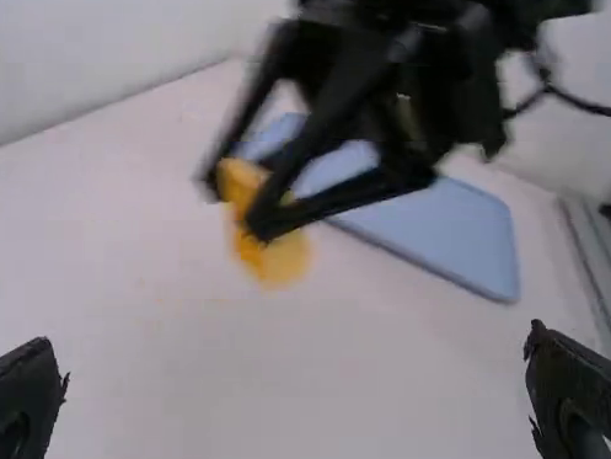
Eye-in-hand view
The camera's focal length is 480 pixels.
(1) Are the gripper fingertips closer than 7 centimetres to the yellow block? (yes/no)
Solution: No
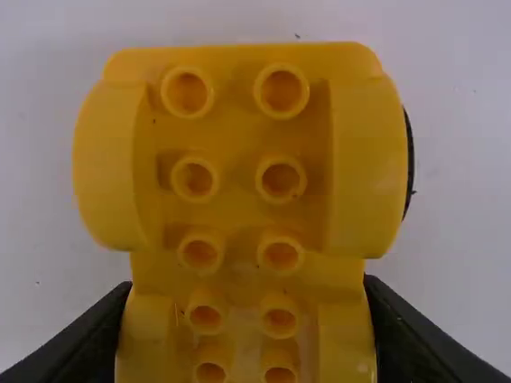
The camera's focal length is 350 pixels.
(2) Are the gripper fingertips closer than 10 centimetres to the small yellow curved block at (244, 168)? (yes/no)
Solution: Yes
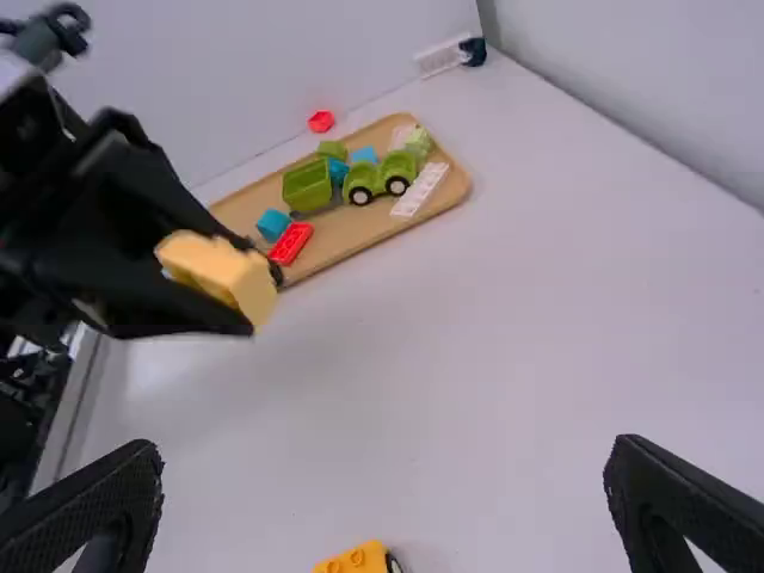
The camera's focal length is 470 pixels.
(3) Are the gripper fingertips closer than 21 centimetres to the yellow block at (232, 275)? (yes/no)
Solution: Yes
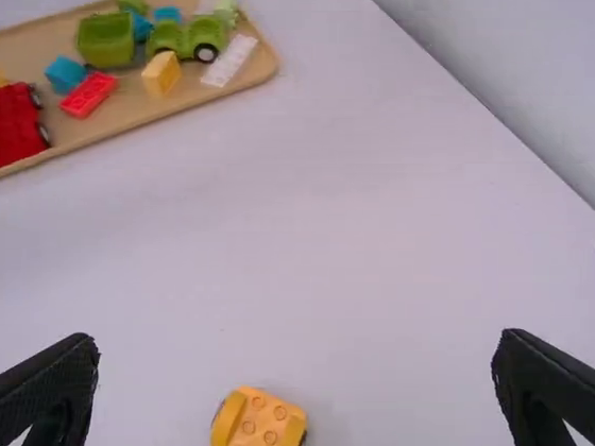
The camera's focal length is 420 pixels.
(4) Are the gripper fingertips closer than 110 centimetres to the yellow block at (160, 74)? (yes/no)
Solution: Yes
